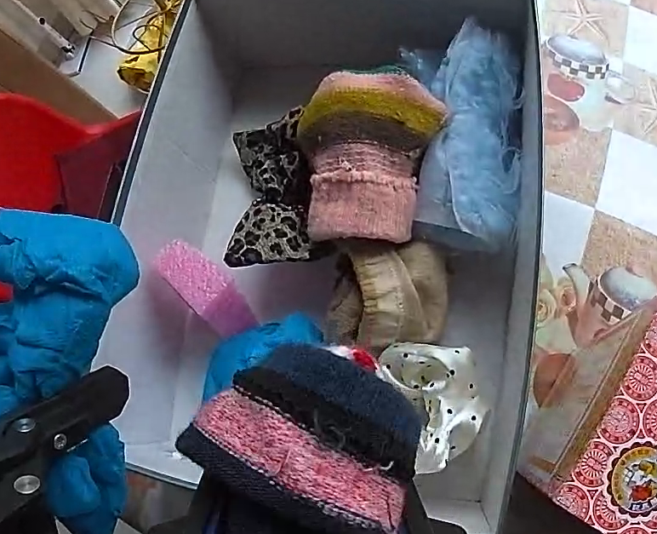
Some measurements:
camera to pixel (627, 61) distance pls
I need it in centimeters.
Around 31.2cm.
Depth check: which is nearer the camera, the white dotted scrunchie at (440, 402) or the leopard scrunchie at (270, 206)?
Going with the white dotted scrunchie.
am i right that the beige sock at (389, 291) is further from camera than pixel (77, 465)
yes
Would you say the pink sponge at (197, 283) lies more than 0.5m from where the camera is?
no
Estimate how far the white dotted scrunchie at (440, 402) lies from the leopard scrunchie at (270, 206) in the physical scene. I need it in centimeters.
About 13.8cm.
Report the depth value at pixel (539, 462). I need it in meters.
Around 0.180m.
